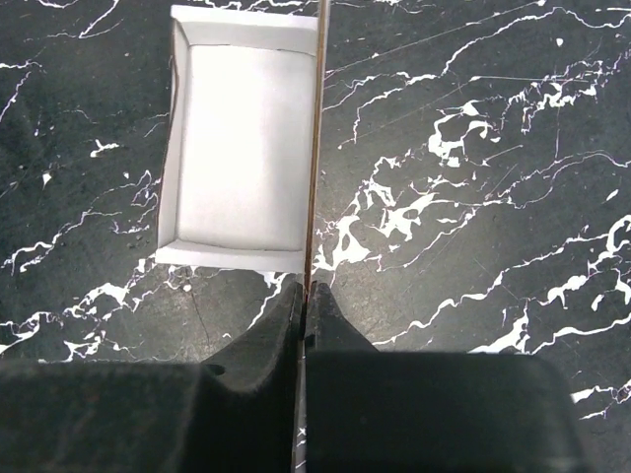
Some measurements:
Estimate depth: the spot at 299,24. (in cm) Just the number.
23.9
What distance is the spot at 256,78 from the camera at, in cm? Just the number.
24.6
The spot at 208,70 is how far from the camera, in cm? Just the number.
24.4
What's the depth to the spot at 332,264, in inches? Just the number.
9.9
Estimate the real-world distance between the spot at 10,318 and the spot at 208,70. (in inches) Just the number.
7.0
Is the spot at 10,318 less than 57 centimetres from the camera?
yes
